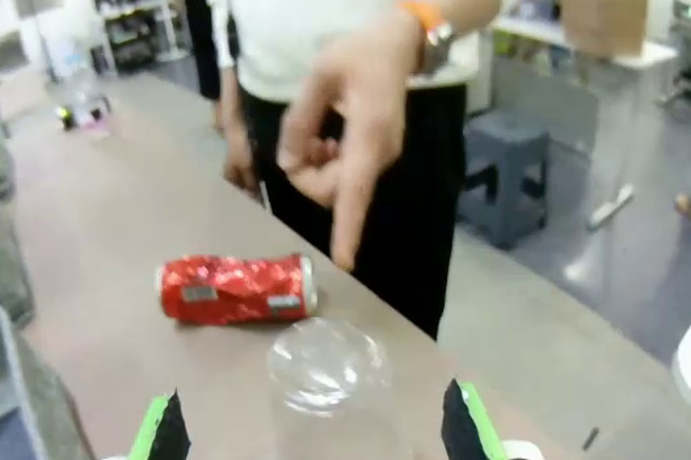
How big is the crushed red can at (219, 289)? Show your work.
Physical size ≈ 12.5 cm
Edge pixels: (159, 290), (315, 288)
Size in pixels = √((315 - 159)² + (290 - 288)²) = 156 px
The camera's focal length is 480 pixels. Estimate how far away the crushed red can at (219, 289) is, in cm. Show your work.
Depth = focal length × physical size / size in pixels = 480 × 12.5 / 156 = 38.5 cm
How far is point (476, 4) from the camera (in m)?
0.330
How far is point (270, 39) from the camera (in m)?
0.514
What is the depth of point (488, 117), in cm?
189.8
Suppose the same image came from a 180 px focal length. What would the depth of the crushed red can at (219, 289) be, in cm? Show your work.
Depth = focal length × physical size / size in pixels = 180 × 12.5 / 156 = 14.4 cm
